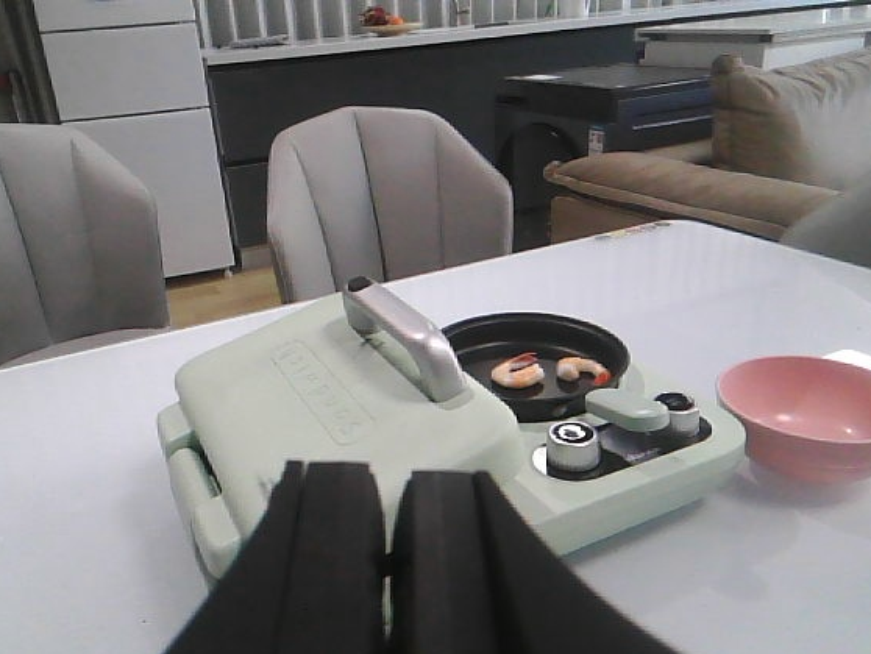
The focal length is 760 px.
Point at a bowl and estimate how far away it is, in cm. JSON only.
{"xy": [817, 414], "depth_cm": 57.6}
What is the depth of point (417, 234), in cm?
151.0
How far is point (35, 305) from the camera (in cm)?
165.2
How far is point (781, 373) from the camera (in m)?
0.618
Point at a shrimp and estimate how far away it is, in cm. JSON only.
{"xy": [517, 373], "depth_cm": 61.1}
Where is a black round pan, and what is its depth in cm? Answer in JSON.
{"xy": [490, 339], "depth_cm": 68.1}
